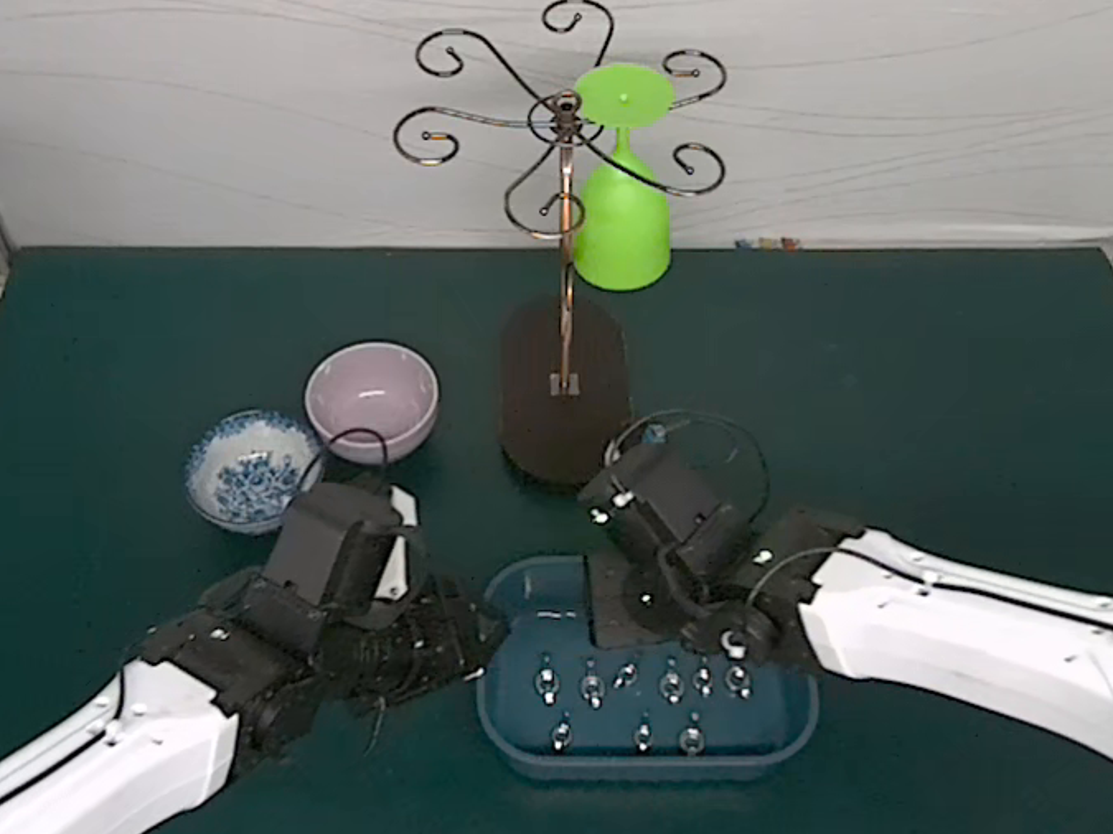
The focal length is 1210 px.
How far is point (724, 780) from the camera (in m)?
0.885
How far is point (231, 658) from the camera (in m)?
0.617
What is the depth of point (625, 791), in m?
0.893
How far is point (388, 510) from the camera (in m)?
0.702
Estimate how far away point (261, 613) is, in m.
0.665
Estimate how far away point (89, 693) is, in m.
0.564
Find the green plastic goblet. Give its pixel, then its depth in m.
(622, 224), 0.949 m
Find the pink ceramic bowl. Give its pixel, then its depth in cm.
(368, 401), 107.0 cm
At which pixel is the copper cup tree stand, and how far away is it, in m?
(566, 373), 1.091 m
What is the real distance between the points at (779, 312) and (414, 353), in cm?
40.8
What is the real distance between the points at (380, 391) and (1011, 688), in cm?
64.7
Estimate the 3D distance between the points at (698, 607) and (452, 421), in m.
0.423
